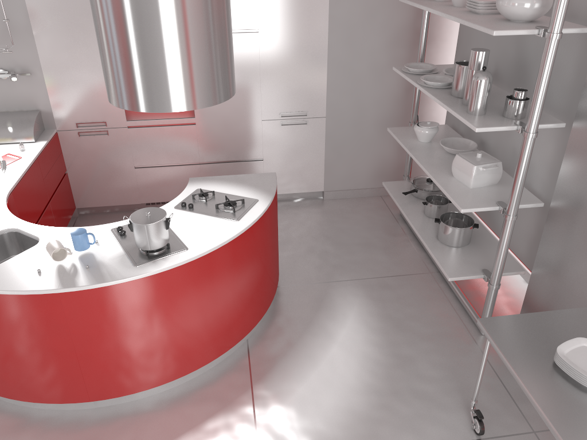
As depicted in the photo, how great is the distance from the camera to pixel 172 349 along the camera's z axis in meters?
2.87

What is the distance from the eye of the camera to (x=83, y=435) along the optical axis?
2.77 metres

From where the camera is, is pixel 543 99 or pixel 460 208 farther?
pixel 460 208

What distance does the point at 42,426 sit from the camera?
9.24 ft

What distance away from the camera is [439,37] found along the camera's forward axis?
179 inches

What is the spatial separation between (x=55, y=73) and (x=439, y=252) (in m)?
3.40

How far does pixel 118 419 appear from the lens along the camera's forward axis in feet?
9.37

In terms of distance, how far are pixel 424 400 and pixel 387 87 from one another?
9.38ft

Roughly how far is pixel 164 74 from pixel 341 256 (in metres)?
2.42

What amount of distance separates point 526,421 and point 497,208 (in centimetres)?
122

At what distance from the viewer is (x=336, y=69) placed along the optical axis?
4.54 meters

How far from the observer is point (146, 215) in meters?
2.67

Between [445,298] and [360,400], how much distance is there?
1.19 m

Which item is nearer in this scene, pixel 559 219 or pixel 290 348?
pixel 559 219

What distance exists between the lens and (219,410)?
2.90m

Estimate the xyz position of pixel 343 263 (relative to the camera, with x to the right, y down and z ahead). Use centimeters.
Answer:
(41, 36, 418)

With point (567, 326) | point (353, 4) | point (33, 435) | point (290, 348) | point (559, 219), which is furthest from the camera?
point (353, 4)

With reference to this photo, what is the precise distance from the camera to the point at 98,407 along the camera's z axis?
115 inches

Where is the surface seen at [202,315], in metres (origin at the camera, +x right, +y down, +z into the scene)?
(-0.52, 0.55, 2.90)

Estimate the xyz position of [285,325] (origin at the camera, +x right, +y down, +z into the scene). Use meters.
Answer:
(-0.06, 0.73, 3.53)

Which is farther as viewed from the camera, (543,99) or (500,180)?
(500,180)

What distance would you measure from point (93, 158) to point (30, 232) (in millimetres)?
1843

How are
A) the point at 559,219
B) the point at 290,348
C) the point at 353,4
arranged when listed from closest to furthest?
1. the point at 559,219
2. the point at 290,348
3. the point at 353,4
